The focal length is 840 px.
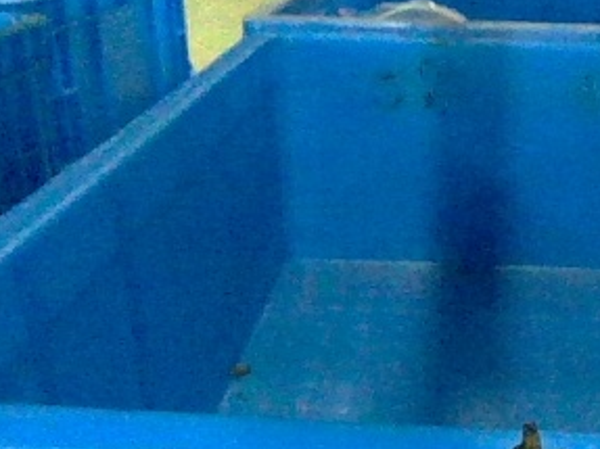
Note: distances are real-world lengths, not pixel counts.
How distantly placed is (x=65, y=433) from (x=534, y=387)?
328 millimetres

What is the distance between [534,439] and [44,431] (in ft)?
0.316

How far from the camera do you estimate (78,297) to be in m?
0.273

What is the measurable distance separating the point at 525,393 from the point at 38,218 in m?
0.275

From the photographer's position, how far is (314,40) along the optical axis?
1.746ft

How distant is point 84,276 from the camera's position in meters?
0.278

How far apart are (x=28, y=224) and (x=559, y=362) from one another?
12.19 inches

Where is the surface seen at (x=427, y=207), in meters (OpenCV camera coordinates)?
(0.085, -0.011, 0.553)

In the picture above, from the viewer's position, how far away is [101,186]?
290 millimetres

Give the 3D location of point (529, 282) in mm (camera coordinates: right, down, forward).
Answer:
(151, 38, 537)

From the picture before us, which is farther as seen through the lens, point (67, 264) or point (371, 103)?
point (371, 103)

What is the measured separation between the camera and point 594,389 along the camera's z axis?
428mm

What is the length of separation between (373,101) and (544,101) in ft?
0.357

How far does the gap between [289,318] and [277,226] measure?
67 millimetres

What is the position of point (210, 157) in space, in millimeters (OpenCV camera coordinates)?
(-41, -31, 409)

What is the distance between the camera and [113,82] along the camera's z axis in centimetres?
80.9

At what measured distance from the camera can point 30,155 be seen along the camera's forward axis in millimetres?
592

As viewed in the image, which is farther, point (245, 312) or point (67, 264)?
point (245, 312)

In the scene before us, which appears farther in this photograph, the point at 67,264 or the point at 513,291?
the point at 513,291

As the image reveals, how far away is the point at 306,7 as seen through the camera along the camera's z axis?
2.419ft

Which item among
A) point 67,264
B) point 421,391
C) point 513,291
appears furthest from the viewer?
point 513,291

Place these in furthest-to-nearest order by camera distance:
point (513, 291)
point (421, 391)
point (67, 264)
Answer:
point (513, 291) → point (421, 391) → point (67, 264)

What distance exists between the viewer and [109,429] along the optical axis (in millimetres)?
156
